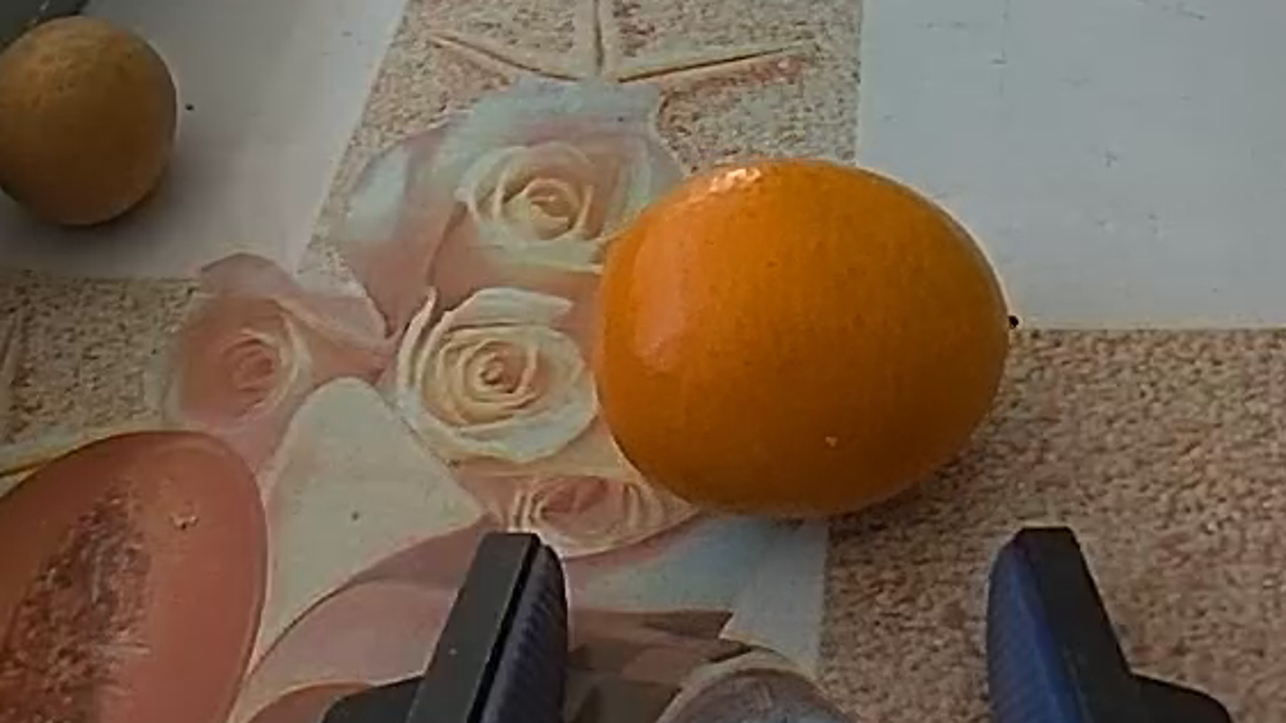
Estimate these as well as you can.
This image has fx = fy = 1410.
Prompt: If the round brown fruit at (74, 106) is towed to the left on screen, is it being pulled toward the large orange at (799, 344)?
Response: no

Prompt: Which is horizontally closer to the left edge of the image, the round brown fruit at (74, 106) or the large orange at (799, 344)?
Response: the round brown fruit

